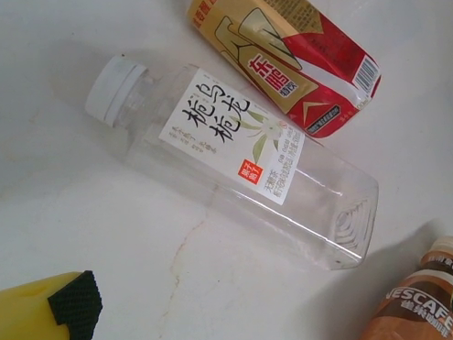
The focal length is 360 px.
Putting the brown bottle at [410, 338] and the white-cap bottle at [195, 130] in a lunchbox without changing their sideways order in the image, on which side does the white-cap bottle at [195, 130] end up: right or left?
left
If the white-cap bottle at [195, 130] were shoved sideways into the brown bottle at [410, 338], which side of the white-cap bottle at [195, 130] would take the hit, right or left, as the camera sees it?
right
